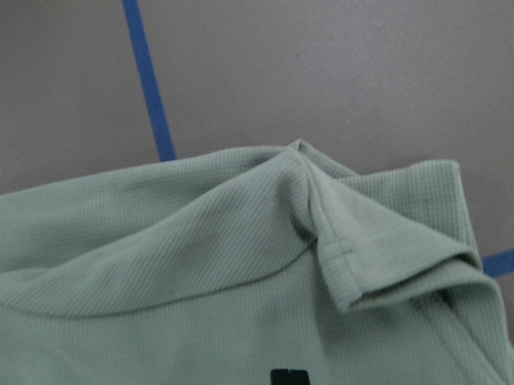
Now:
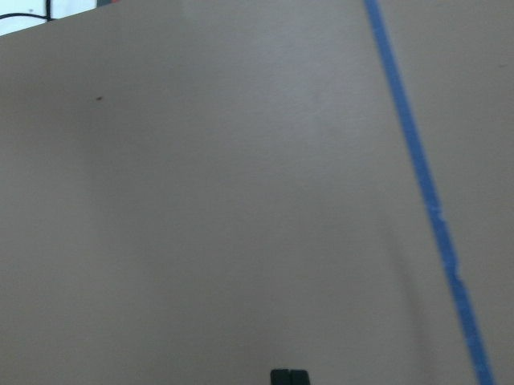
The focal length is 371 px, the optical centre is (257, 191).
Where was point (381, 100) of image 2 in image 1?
out of view
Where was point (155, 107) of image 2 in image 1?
out of view
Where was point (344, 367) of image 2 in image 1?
out of view
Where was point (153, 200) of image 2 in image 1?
out of view
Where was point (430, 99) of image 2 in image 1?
out of view
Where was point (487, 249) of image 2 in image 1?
out of view
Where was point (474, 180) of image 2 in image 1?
out of view
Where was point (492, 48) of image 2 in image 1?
out of view
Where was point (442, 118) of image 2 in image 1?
out of view
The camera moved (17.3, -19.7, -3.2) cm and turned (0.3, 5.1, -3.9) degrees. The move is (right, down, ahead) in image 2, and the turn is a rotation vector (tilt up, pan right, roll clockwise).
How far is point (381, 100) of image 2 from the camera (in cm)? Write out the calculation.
Same point in image 1: out of view, so can't triangulate
Depth ≈ 26.6 cm
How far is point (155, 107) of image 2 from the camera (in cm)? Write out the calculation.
Same point in image 1: out of view, so can't triangulate
Depth ≈ 27.9 cm
